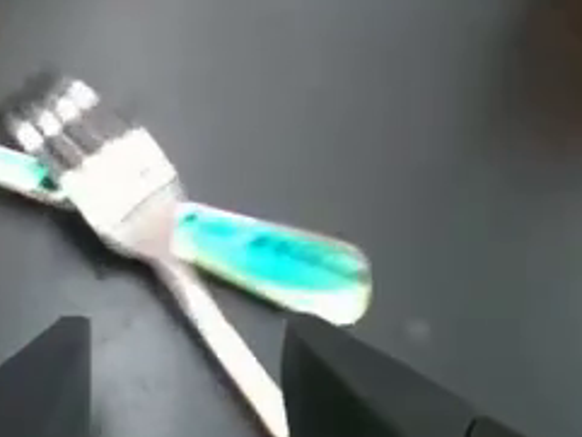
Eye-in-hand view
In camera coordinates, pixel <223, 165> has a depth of 202 mm.
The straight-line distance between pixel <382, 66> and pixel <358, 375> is 159 mm.
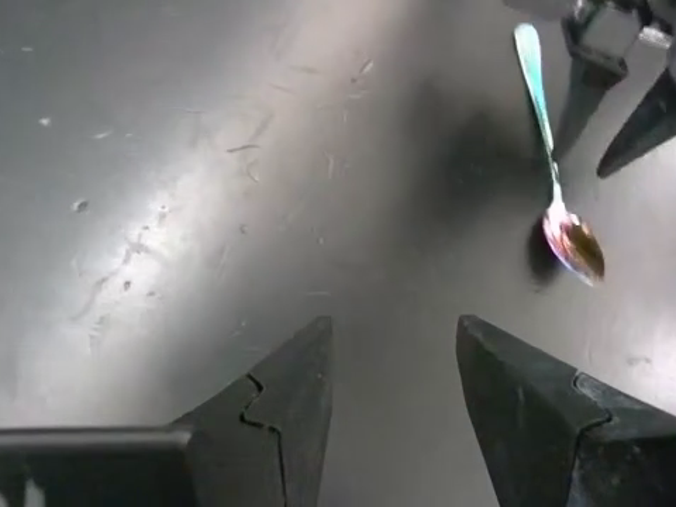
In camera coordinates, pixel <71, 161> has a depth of 225 mm.
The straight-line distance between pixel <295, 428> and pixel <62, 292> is 192 mm.
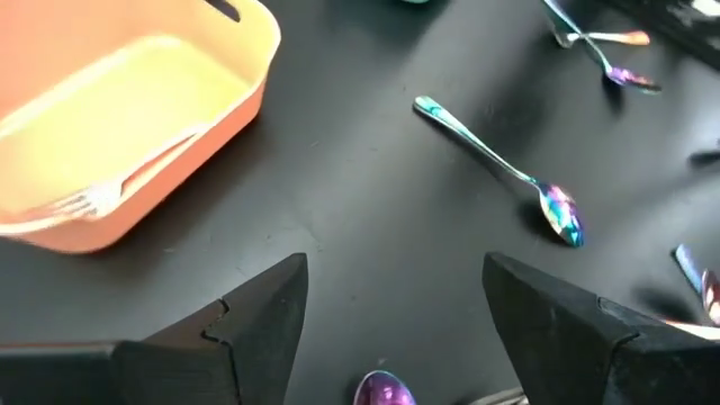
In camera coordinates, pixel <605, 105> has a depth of 422 mm.
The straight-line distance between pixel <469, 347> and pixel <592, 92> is 346 mm.
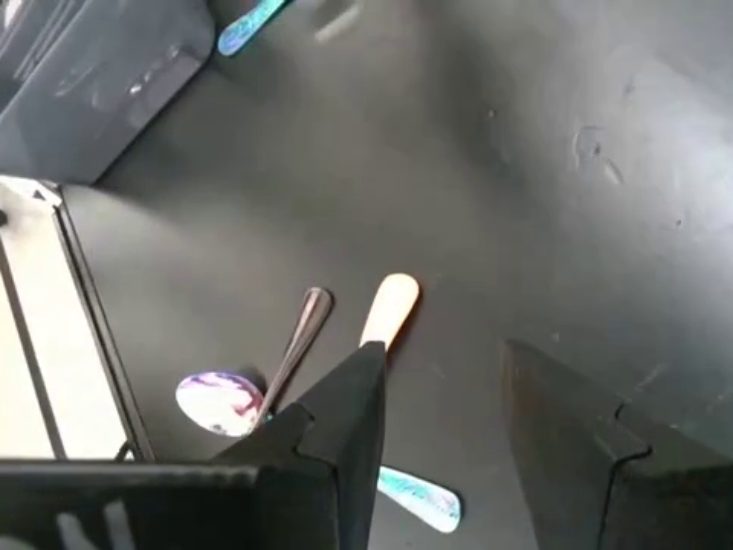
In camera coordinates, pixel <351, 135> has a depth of 283 mm.
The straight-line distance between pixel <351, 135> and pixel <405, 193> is 51 mm.
